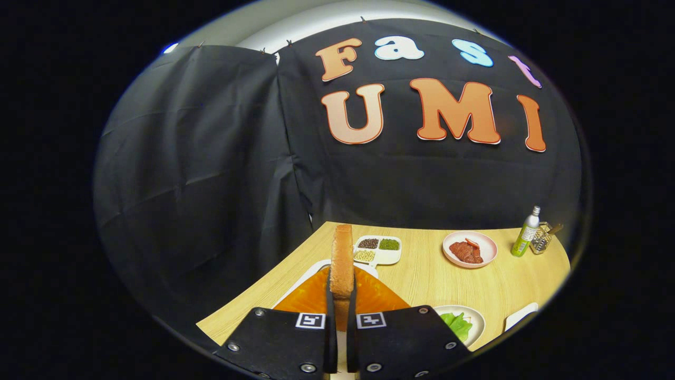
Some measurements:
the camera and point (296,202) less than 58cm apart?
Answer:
No.
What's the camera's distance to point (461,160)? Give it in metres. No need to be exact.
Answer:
It's roughly 0.57m from the lens.
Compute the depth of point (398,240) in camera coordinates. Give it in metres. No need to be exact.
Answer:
It's about 0.57m away.
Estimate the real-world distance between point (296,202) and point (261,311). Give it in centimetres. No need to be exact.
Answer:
approx 94cm
